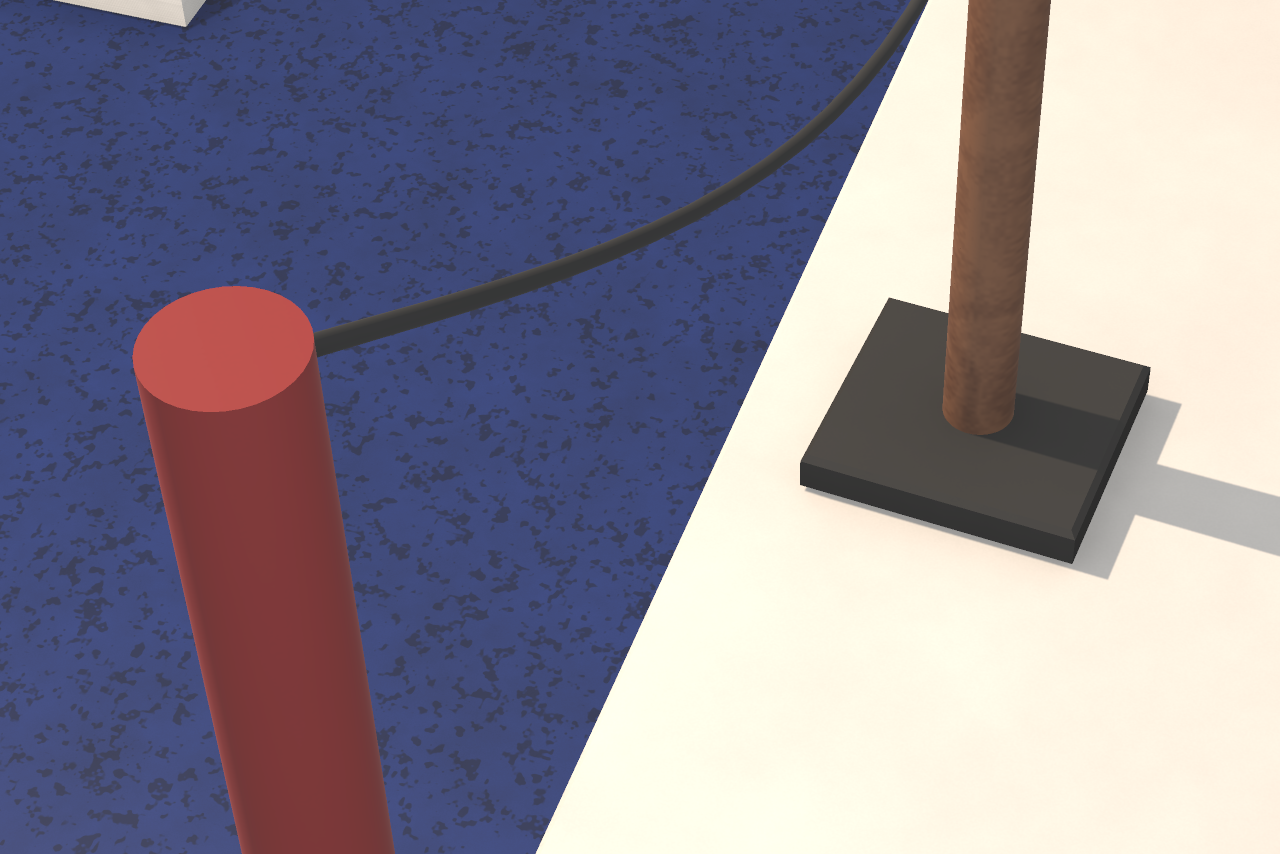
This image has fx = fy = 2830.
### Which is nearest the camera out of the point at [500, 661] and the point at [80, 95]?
The point at [500, 661]

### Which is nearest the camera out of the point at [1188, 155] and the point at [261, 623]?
The point at [261, 623]

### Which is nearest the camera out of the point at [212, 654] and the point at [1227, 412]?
The point at [212, 654]

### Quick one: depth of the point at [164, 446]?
~396 mm

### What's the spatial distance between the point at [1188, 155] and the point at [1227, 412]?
~130 mm

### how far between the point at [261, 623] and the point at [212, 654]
~14 mm

